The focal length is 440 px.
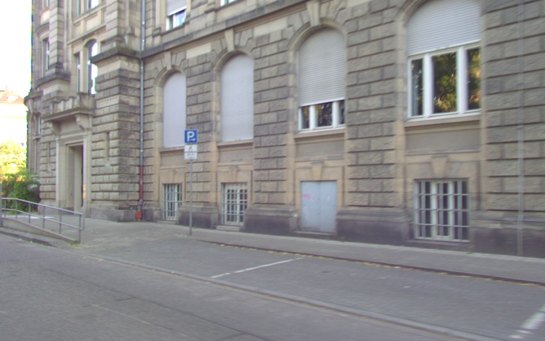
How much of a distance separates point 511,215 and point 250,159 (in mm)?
7924

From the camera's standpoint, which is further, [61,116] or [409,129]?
[61,116]

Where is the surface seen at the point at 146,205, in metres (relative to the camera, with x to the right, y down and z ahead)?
(-5.10, 1.39, 18.00)

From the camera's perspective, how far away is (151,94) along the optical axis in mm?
17991

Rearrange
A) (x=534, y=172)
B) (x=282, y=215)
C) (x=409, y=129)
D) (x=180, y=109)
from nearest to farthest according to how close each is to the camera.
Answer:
1. (x=534, y=172)
2. (x=409, y=129)
3. (x=282, y=215)
4. (x=180, y=109)

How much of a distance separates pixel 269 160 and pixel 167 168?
557 centimetres

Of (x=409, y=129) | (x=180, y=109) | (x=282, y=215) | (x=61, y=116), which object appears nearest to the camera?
(x=409, y=129)

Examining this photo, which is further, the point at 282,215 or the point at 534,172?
the point at 282,215

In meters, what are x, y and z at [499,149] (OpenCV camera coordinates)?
(4.76, -0.41, 9.29)

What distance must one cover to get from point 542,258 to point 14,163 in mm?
80660

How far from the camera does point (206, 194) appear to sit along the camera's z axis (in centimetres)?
1562

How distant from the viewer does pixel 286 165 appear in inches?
520

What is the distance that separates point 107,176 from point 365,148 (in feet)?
37.5

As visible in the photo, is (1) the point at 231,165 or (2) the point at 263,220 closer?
(2) the point at 263,220

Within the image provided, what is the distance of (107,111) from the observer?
1824cm

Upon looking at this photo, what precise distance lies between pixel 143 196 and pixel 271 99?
7.58 m

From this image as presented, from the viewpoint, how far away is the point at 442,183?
10.4 m

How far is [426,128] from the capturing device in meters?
10.6

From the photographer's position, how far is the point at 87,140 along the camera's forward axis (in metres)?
19.0

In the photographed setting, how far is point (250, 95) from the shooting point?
14.8 metres

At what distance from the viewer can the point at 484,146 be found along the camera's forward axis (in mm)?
9615

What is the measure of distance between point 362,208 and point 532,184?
3909 millimetres

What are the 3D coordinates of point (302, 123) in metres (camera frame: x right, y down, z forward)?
(0.92, -1.40, 13.54)
